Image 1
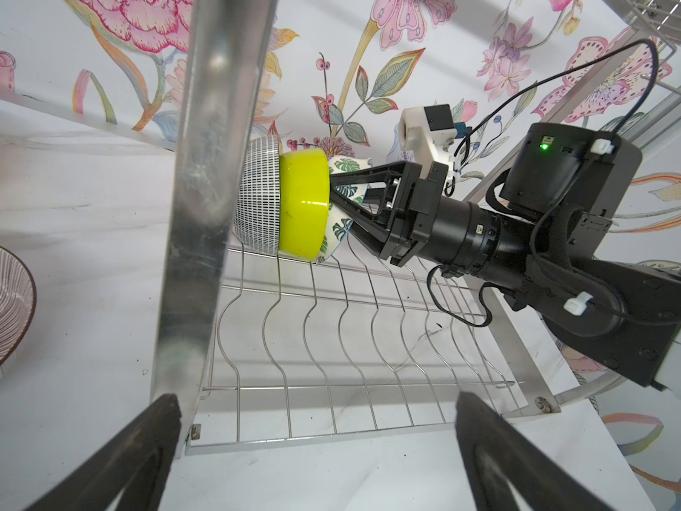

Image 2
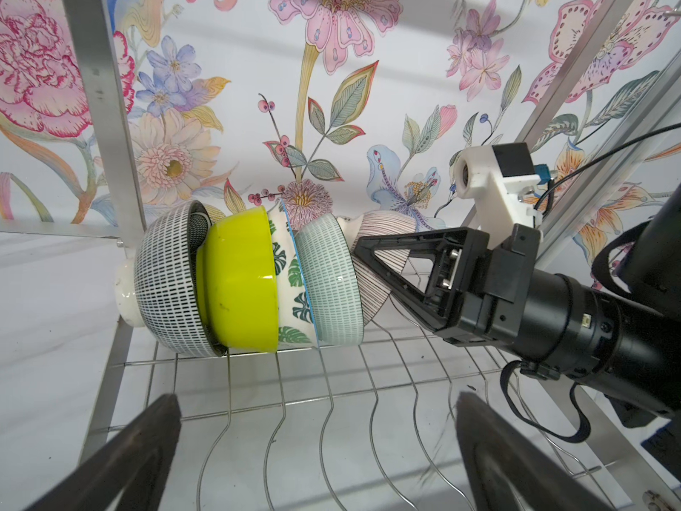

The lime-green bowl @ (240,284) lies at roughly 183 mm from the camera.
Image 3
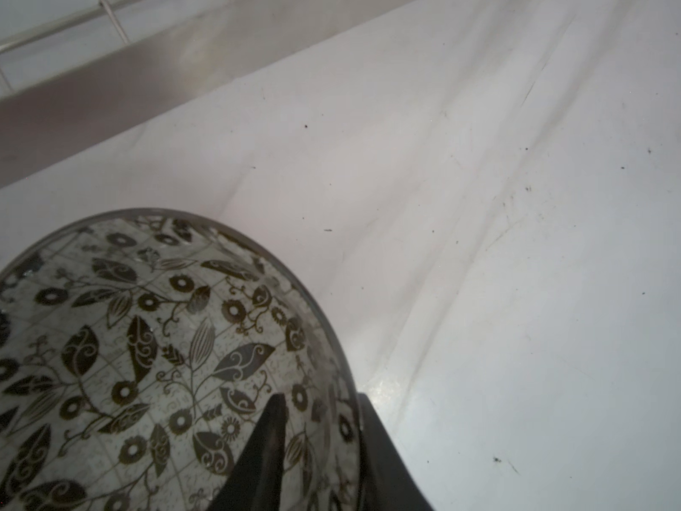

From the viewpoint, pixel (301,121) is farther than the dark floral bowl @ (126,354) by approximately 41 mm.
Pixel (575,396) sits 184 mm from the camera.
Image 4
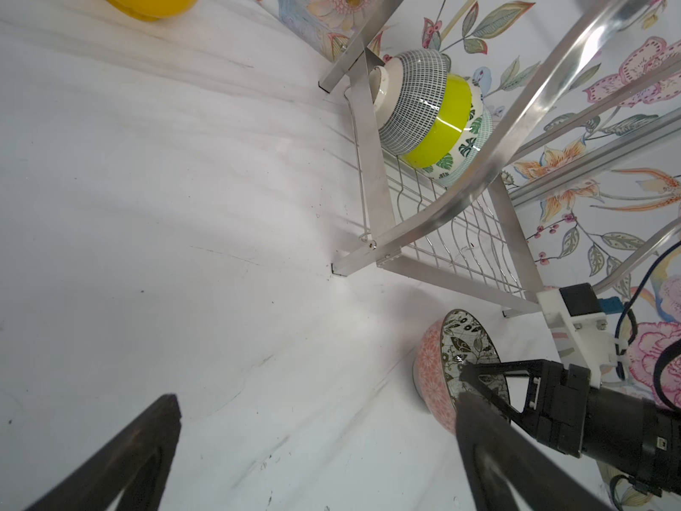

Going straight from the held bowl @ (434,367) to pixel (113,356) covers 240 mm.
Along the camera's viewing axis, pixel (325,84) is 393 mm out.
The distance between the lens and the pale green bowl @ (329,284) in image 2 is 209 mm.
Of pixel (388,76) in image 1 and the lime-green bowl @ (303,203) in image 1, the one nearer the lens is the lime-green bowl @ (303,203) in image 1.
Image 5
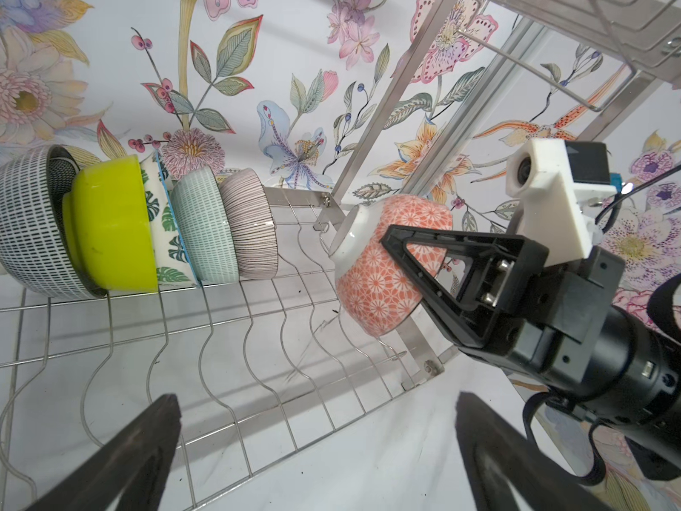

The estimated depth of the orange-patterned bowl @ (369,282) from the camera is 202 mm.
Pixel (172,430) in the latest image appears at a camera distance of 88 mm.
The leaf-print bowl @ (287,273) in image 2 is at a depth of 188 mm.
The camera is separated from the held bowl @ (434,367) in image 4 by 263 mm.
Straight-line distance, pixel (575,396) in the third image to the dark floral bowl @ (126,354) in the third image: 239 mm.
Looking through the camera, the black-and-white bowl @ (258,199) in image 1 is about 238 mm away.
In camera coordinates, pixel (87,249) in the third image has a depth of 75 mm.
